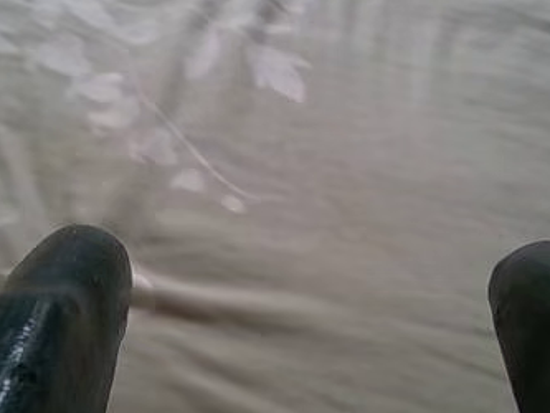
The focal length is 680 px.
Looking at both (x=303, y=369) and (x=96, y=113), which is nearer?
(x=303, y=369)

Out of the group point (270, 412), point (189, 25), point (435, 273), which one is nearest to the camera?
point (270, 412)

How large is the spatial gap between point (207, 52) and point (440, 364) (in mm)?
188

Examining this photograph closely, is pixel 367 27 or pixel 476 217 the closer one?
pixel 476 217

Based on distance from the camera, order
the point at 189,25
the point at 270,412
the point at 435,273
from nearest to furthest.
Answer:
the point at 270,412 < the point at 435,273 < the point at 189,25

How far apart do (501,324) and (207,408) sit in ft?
0.539

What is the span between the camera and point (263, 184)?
29.9 centimetres

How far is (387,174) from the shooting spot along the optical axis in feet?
1.024

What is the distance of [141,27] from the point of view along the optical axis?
0.341 m

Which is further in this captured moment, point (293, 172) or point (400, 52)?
point (400, 52)

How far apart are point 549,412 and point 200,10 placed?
1.014 feet

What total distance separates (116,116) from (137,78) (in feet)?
0.085

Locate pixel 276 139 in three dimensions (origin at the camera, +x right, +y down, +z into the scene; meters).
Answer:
(0.001, -0.031, 0.314)

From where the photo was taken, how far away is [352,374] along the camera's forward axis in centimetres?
25.6

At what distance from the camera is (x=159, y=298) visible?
261 millimetres

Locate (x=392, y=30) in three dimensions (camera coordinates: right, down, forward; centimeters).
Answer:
(6.4, -9.6, 36.9)

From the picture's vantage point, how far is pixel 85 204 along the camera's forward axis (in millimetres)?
279

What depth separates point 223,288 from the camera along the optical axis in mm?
267

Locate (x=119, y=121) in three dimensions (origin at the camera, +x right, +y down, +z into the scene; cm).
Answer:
(-7.2, -3.9, 30.6)

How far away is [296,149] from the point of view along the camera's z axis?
0.313 meters

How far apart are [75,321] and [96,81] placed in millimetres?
262

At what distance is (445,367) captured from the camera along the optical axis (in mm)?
262

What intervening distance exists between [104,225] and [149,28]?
0.392 feet
